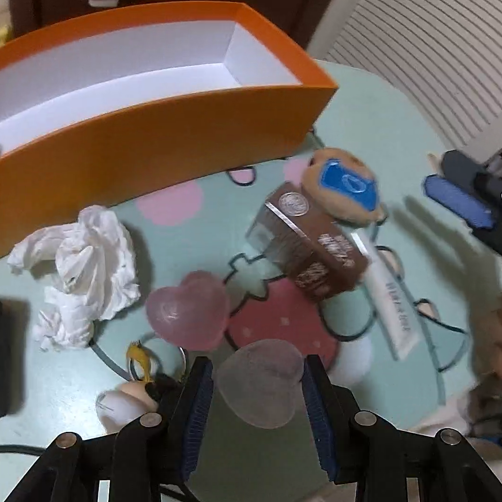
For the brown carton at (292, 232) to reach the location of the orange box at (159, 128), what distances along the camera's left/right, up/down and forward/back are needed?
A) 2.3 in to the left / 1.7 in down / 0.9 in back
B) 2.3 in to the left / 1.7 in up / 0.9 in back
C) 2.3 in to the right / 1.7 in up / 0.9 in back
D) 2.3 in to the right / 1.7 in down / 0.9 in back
B
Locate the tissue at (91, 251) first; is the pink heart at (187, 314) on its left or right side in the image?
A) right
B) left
A
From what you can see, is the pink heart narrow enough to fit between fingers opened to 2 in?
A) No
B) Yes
B
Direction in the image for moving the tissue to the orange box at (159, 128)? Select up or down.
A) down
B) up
B
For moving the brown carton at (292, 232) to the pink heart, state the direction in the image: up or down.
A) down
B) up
A
